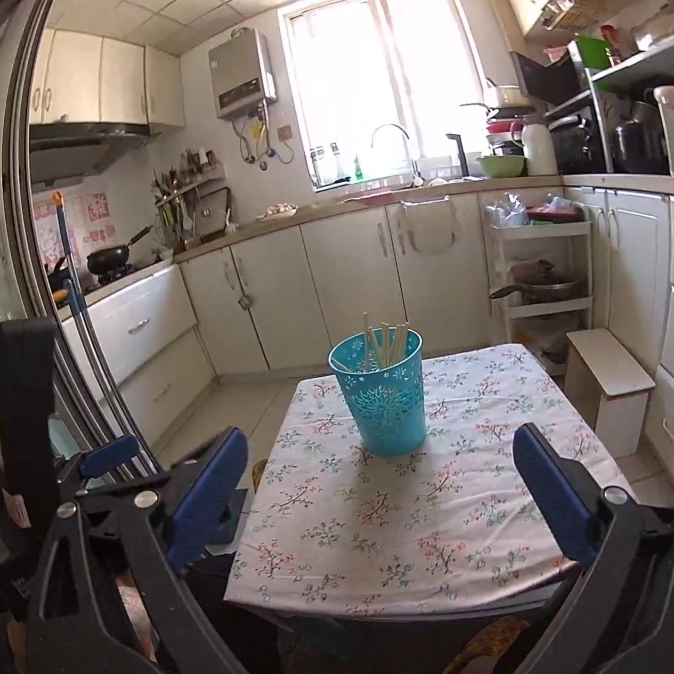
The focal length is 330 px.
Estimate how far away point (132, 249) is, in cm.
160.8
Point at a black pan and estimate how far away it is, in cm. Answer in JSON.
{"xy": [110, 259], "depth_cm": 118.9}
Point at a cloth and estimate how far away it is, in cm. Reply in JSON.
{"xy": [349, 530], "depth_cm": 35.0}
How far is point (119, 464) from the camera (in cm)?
16.7
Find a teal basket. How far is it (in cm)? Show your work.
Position in the image: (385, 400)
Edges: (343, 395), (423, 392)
Apparent size = sqrt((423 - 343)**2 + (395 - 392)**2) = 80 px
True size ~ 10.8 cm
Distance = focal length * true size / apparent size = 330 * 10.8 / 80 = 44.6 cm
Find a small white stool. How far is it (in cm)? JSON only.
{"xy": [607, 386], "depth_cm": 70.1}
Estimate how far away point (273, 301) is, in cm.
145.7
